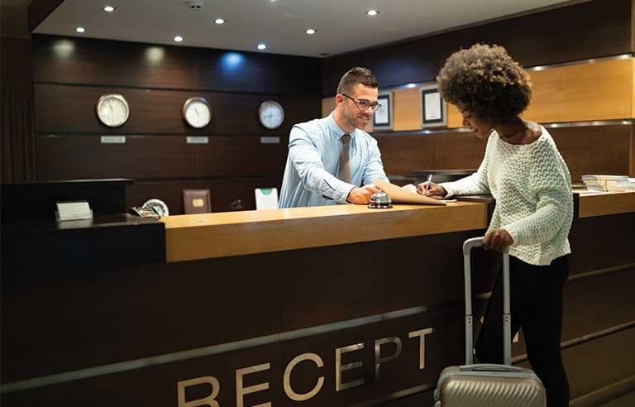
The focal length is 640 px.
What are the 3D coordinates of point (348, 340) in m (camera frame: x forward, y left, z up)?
(2.35, -0.11, -0.51)

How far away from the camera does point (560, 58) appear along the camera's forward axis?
5.11m

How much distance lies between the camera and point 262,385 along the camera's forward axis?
215cm

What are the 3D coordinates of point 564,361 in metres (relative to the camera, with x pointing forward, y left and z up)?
(3.11, -1.21, -0.77)

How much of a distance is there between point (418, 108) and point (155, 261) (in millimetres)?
4902

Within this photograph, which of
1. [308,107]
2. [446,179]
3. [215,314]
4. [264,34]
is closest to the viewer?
[215,314]

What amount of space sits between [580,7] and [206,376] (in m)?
4.31

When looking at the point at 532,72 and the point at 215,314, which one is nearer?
the point at 215,314

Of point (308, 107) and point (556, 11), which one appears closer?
point (556, 11)

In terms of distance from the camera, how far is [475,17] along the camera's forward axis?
5.52m

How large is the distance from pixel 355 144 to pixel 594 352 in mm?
1650

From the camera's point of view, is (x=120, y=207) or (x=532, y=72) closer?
(x=120, y=207)

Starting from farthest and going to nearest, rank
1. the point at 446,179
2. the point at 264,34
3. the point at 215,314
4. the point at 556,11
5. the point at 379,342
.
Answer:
the point at 264,34
the point at 556,11
the point at 446,179
the point at 379,342
the point at 215,314

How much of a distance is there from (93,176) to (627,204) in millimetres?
4967

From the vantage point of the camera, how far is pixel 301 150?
305cm

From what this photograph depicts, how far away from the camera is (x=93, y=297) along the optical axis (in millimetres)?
1822

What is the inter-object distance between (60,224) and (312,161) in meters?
1.41

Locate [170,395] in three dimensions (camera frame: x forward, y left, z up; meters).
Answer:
(1.97, 0.45, -0.59)

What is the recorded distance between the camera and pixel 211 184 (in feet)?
23.0

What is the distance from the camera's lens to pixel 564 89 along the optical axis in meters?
5.08

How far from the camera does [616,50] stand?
4.73 metres

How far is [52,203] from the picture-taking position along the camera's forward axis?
2016 mm

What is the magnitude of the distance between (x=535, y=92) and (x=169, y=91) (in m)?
3.67
